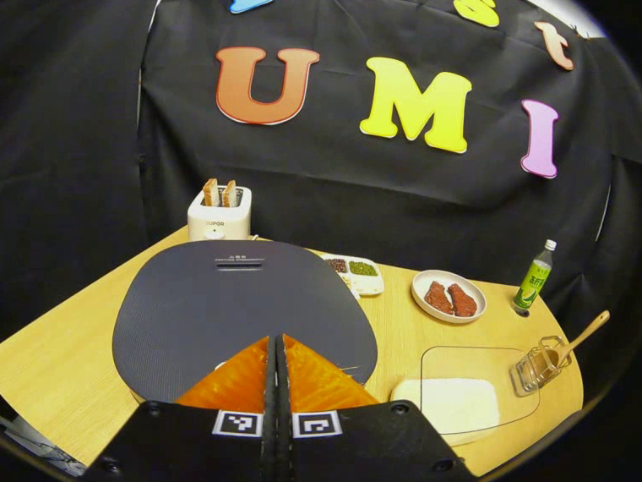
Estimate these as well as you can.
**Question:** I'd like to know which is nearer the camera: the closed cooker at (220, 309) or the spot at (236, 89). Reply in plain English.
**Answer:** Looks like the closed cooker at (220, 309).

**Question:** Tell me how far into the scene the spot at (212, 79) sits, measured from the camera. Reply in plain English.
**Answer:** Its depth is about 64.5 centimetres.

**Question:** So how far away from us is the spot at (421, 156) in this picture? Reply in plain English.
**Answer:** Around 75.4 centimetres.

